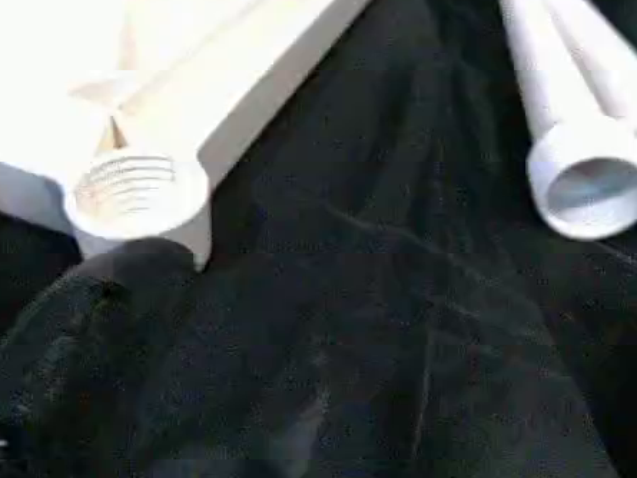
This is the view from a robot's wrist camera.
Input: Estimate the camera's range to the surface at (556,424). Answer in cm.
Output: About 18.0 centimetres
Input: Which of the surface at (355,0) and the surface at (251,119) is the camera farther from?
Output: The surface at (355,0)
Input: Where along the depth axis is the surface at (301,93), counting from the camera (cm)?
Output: About 33.3 centimetres
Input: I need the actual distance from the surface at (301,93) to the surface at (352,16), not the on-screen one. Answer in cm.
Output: About 11.9 centimetres
